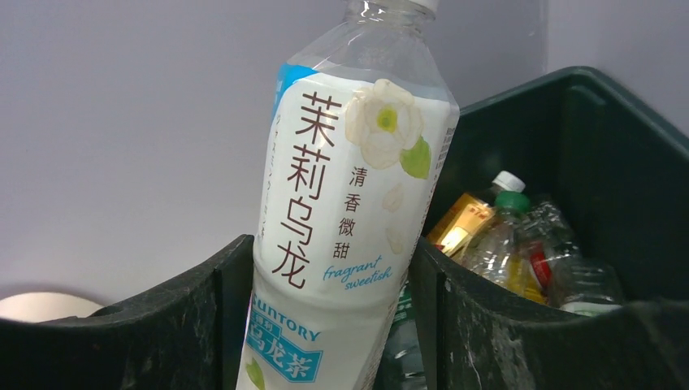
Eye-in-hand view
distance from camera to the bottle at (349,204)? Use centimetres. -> 9.7 cm
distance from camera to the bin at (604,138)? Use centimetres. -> 31.7 cm
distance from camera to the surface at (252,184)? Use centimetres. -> 53.0 cm
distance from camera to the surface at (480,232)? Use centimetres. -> 36.7 cm
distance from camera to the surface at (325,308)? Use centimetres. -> 11.0 cm
